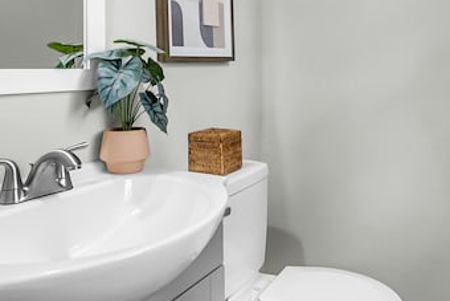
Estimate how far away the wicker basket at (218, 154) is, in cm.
139.3
